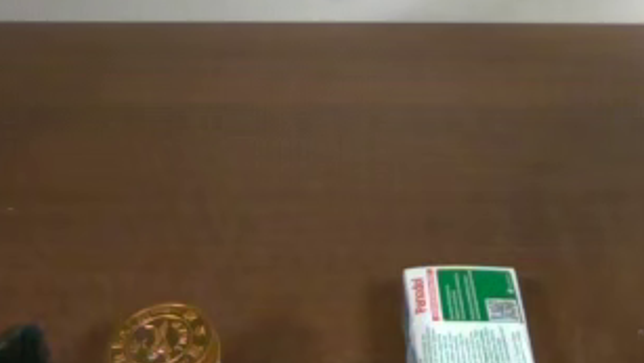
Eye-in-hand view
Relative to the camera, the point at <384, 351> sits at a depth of 12 in.
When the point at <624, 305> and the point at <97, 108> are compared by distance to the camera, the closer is the point at <624, 305>.
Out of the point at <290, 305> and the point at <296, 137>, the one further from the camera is the point at <296, 137>.
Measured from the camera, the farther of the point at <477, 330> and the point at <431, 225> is the point at <431, 225>.
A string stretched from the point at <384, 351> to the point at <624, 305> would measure 5 in.
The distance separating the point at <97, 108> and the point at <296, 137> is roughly 6 in.
